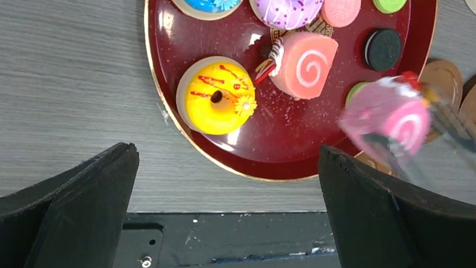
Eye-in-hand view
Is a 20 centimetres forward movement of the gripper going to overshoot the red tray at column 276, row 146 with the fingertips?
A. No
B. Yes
B. Yes
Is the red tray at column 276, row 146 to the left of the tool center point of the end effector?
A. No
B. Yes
A. No
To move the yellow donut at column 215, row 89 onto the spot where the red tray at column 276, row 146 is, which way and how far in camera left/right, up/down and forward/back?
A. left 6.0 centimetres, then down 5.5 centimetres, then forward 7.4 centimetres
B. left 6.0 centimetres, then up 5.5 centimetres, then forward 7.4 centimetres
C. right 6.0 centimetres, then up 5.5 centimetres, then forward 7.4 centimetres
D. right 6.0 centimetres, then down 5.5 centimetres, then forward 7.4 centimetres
D. right 6.0 centimetres, then down 5.5 centimetres, then forward 7.4 centimetres
